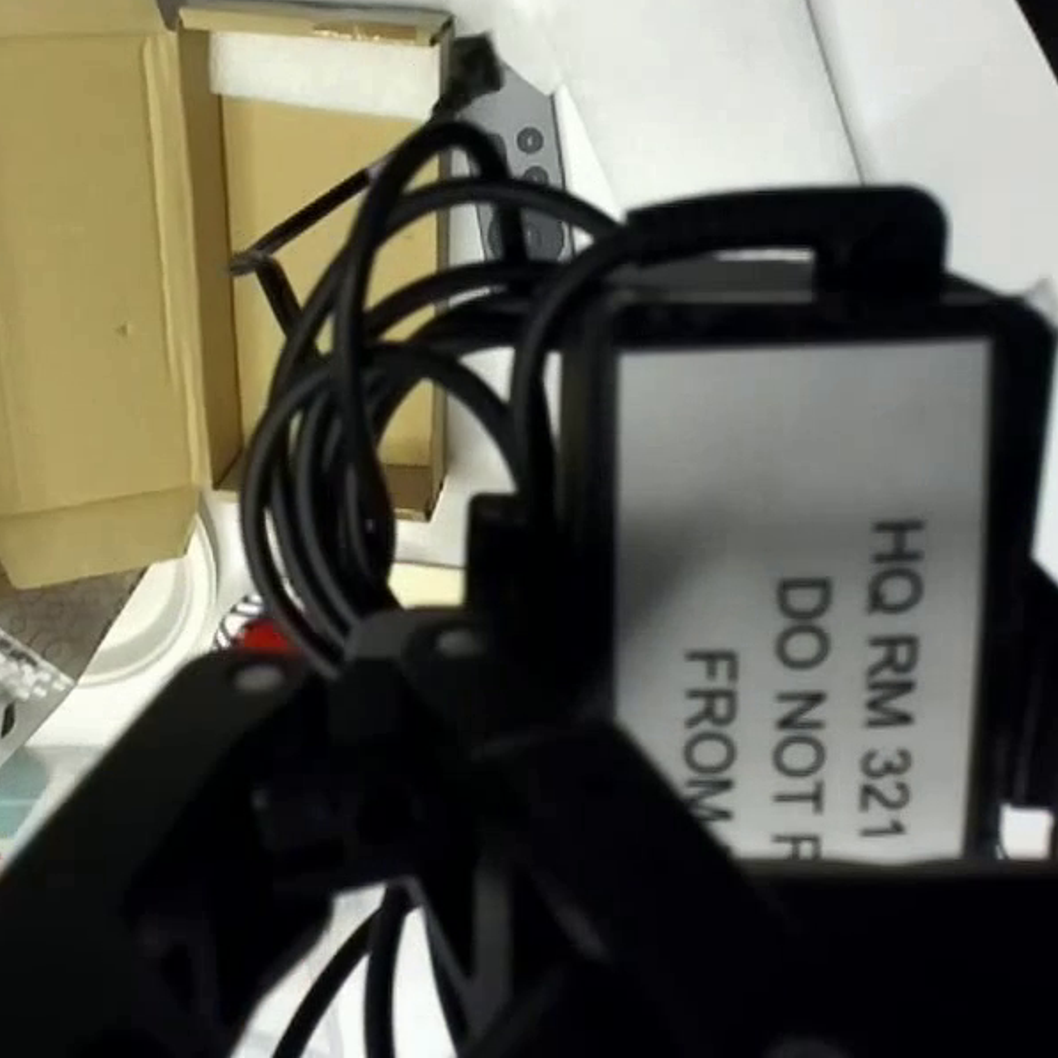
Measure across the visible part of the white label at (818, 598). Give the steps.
Actual span: about 3.9 cm
Edge pixels: (617, 596), (980, 601)
Span in the image = sqrt((980 - 617)^2 + (601 - 596)^2) = 363 px
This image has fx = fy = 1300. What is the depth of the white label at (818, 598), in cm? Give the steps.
Depth = focal length * actual span / span in the image = 1300 * 3.9 / 363 = 14.0 cm
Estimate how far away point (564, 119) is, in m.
0.632
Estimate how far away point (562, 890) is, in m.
0.086
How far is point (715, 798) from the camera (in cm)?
14.4
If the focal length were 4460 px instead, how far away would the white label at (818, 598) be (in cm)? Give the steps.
Depth = focal length * actual span / span in the image = 4460 * 3.9 / 363 = 47.9 cm
